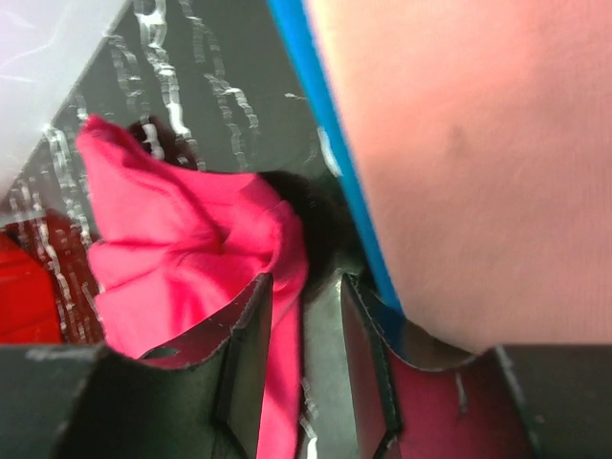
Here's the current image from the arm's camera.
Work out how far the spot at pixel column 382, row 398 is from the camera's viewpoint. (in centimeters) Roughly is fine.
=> 7
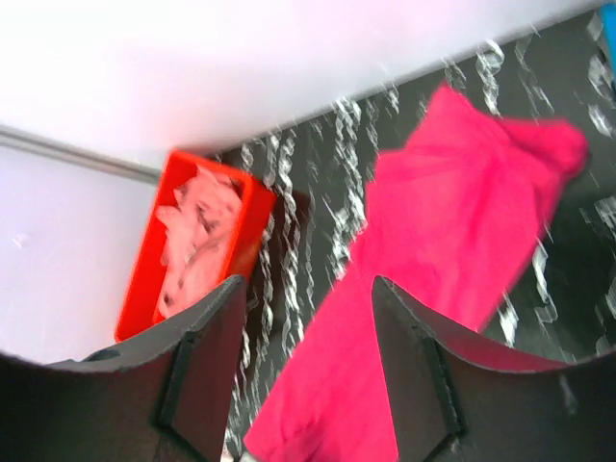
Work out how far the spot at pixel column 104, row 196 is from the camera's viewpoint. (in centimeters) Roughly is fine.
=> 83
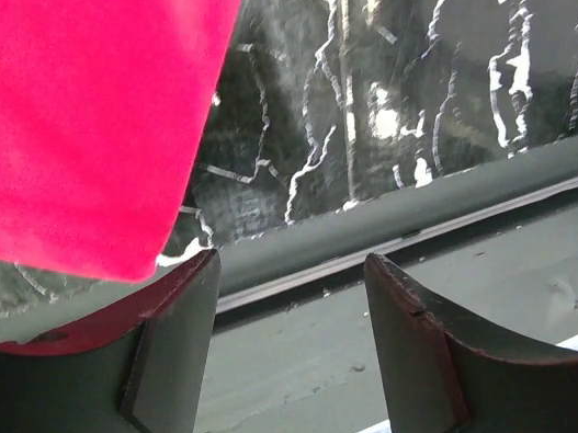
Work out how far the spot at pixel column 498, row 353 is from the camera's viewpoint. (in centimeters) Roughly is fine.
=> 7
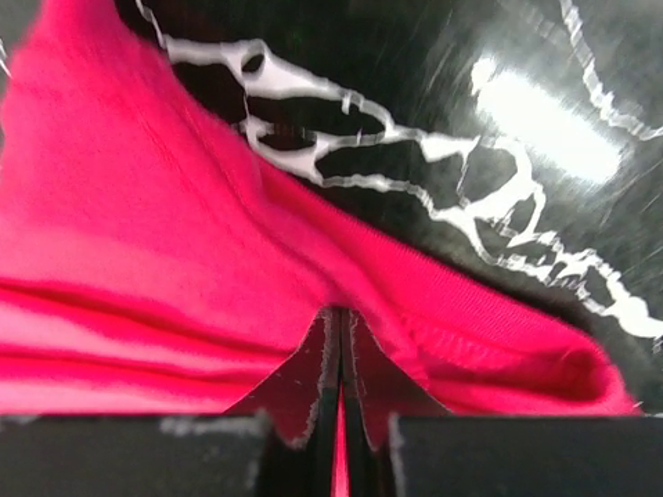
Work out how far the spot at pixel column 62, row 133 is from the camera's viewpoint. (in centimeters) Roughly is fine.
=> 12
